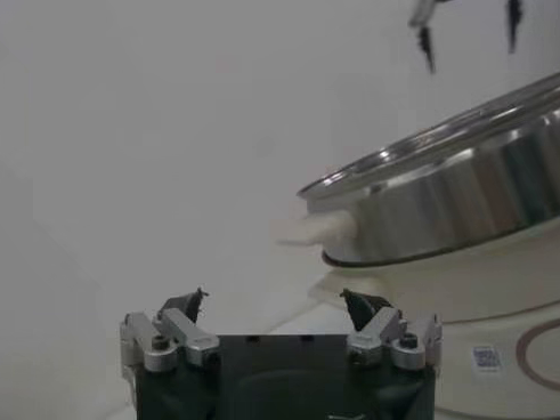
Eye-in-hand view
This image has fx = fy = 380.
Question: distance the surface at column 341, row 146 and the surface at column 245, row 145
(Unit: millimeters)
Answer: Approximately 176 mm.

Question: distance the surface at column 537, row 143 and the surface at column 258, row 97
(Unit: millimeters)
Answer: Approximately 477 mm.

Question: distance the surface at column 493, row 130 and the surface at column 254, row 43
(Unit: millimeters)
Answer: Approximately 494 mm.

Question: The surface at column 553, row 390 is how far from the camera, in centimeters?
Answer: Approximately 25.0 cm.

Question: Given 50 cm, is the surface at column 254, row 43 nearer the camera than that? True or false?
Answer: False.

